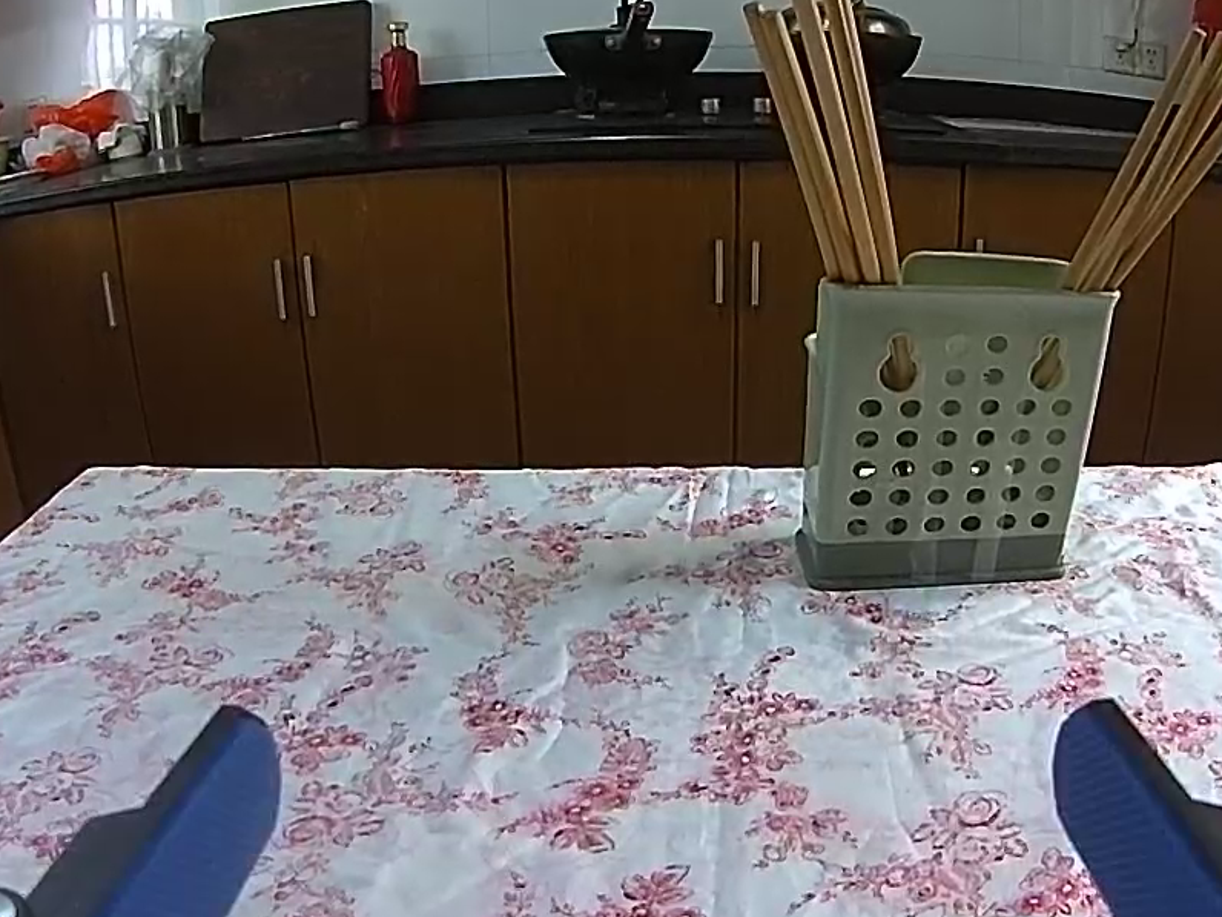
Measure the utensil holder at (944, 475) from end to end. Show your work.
Real span ≈ 15.7 cm
Edges: (948, 584), (966, 253)
Apparent span = sqrt((966 - 948)^2 + (584 - 253)^2) = 331 px
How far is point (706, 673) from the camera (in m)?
0.367
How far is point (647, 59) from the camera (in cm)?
155.9
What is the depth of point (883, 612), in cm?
41.2
